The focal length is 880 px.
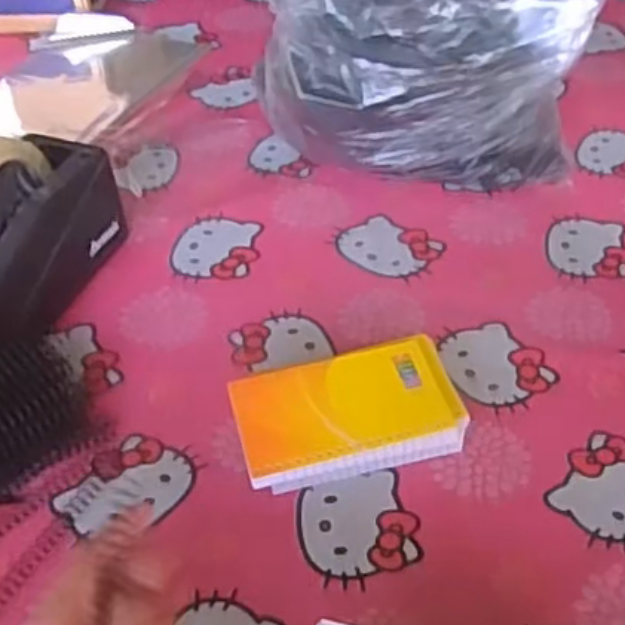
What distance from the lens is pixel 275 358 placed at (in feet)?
2.185

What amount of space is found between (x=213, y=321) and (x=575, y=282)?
0.973 ft

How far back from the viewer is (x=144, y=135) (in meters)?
0.907

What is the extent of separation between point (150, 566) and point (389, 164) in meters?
0.463

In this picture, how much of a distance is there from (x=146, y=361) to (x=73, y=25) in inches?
22.00

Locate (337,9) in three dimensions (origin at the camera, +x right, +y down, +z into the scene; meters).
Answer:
(0.022, -0.252, 0.735)

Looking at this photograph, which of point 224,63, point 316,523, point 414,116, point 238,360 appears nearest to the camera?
point 316,523

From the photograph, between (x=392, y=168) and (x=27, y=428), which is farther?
(x=392, y=168)

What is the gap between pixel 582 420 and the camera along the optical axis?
0.603m

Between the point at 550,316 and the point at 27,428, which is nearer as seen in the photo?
the point at 27,428

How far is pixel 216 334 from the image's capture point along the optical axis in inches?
27.09

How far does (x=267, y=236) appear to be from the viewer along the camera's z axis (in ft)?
2.548

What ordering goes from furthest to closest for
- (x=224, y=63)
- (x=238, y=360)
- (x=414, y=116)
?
(x=224, y=63) > (x=414, y=116) > (x=238, y=360)

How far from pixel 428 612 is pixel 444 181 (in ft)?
1.407

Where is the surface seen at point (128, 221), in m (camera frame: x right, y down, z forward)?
(-0.162, -0.080, 0.801)

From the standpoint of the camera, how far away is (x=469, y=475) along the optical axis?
575 millimetres

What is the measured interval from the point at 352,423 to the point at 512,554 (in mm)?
128

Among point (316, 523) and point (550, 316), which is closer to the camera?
point (316, 523)

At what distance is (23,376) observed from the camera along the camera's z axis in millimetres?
625

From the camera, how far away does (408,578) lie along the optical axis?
0.526 m

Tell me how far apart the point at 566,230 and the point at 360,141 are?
197mm

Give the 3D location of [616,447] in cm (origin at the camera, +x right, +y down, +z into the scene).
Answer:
(20.9, 9.3, 58.4)

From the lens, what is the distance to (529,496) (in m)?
0.559
